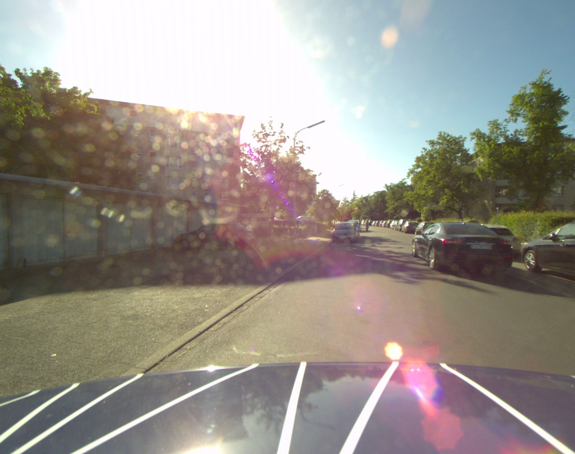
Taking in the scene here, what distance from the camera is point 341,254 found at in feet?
44.2

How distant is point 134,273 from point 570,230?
1224 cm

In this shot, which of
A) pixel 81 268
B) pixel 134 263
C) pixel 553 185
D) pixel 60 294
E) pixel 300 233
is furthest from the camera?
pixel 553 185

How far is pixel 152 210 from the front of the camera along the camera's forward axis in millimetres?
14103

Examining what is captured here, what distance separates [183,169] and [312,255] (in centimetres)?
2989

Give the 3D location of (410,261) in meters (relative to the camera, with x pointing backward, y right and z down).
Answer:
(-10.46, 4.89, 1.36)

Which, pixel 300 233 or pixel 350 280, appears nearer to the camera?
pixel 350 280

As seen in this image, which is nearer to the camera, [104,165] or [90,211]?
[90,211]

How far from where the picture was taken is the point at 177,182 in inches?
1469

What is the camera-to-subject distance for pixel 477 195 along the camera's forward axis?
3874cm

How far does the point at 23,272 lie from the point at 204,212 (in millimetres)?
10206

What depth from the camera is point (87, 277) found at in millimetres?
8507

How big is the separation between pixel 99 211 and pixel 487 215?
50.9 metres

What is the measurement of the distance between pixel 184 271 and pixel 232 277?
178 cm

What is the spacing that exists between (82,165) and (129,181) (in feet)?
29.2

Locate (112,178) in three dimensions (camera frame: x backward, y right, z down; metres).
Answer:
(-35.34, -21.62, -6.06)

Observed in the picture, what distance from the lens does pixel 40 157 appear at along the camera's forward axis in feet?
54.6

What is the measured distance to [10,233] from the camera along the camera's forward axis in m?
8.64

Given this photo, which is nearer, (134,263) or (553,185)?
(134,263)

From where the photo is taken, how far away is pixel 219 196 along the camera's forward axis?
1526 inches

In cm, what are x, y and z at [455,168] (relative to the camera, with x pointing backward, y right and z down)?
(-4650, 2999, -1036)

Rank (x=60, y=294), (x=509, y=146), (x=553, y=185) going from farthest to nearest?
(x=509, y=146) → (x=553, y=185) → (x=60, y=294)

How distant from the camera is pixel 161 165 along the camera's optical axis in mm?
36720
